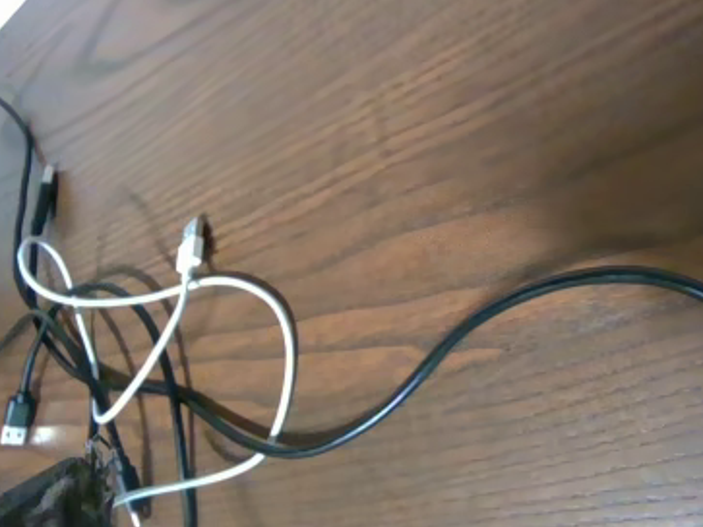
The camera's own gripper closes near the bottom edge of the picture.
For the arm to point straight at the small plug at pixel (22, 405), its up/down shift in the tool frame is 5.9 inches down.
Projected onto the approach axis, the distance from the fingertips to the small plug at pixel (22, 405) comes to 9.3 inches.
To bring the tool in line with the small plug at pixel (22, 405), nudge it left.
